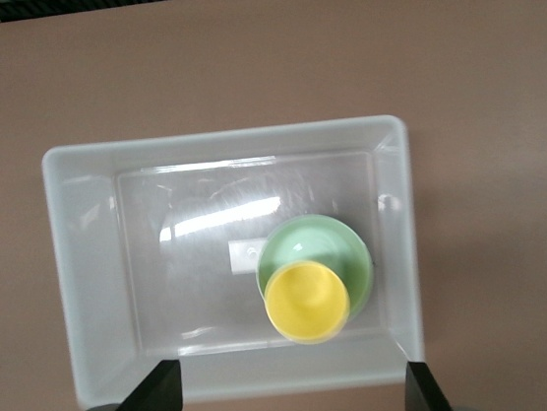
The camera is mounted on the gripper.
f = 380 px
distance gripper fingertips→the cup at column 307, row 301? [cm] Tell me briefly.
Measured from the fingertips, the cup at column 307, row 301 is 20.1 cm away.
distance gripper fingertips→the box at column 90, row 277? [cm] Tell me briefly.
Measured from the fingertips, the box at column 90, row 277 is 30.0 cm away.
distance gripper fingertips→the bowl at column 330, row 251? [cm] Tell me briefly.
Measured from the fingertips, the bowl at column 330, row 251 is 25.9 cm away.
